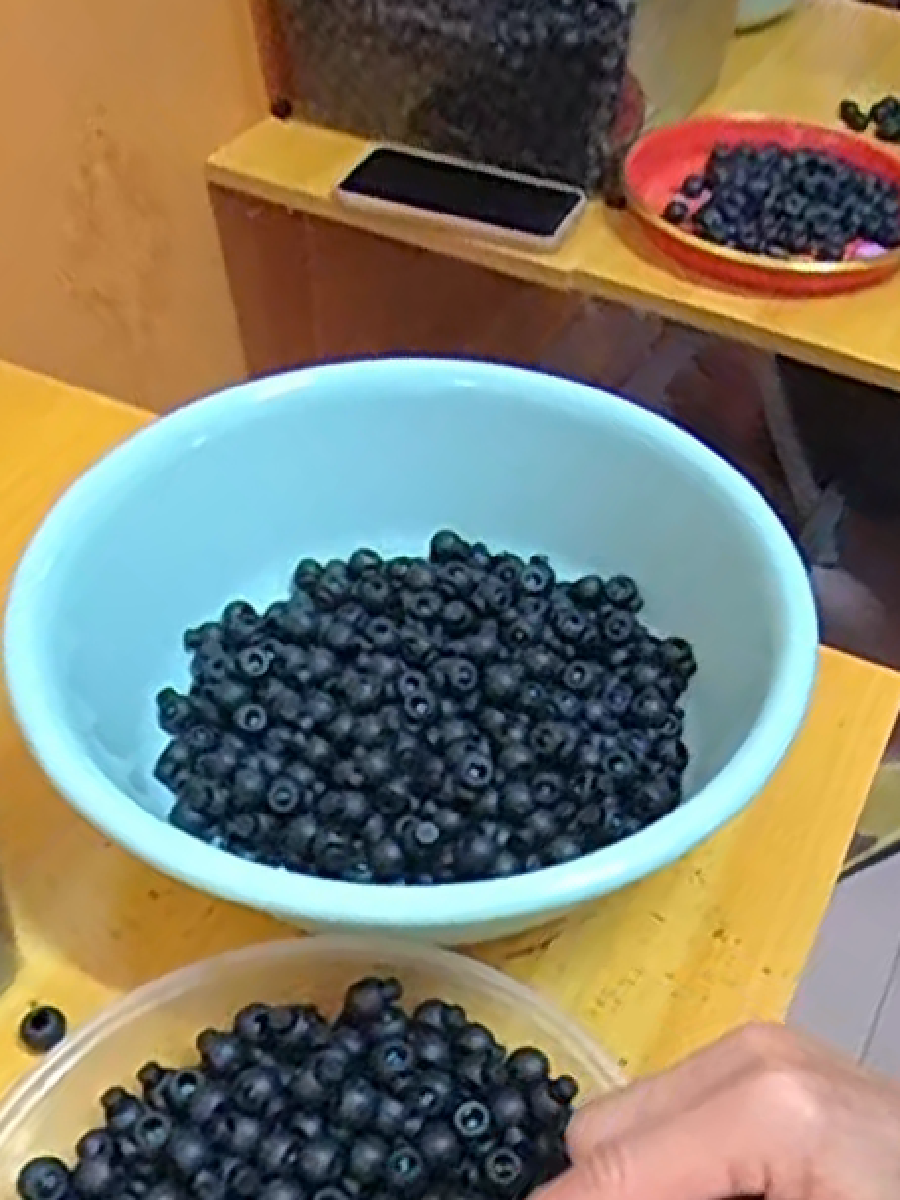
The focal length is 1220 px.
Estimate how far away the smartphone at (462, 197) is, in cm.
85.7
